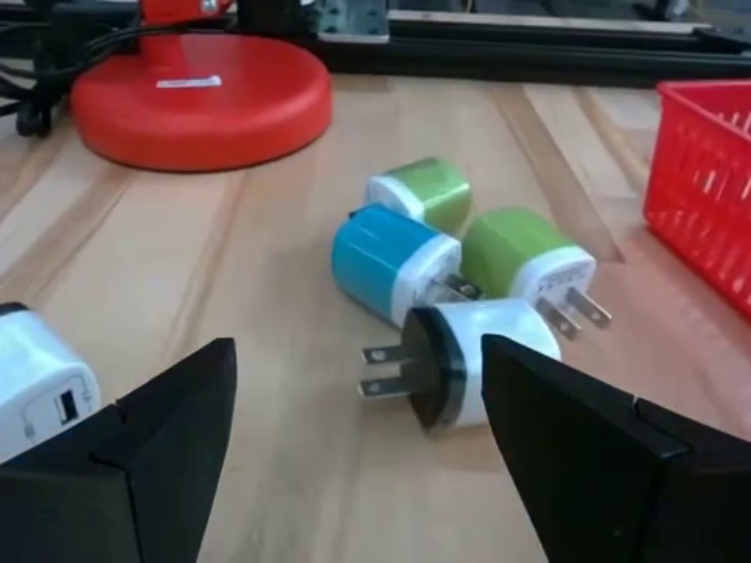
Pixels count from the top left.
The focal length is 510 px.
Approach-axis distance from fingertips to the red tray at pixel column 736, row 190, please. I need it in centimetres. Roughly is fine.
8 cm
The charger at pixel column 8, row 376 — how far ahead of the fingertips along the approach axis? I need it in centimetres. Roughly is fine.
1 cm
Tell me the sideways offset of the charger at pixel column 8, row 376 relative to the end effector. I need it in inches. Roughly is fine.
3 in left
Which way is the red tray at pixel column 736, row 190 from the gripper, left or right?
right
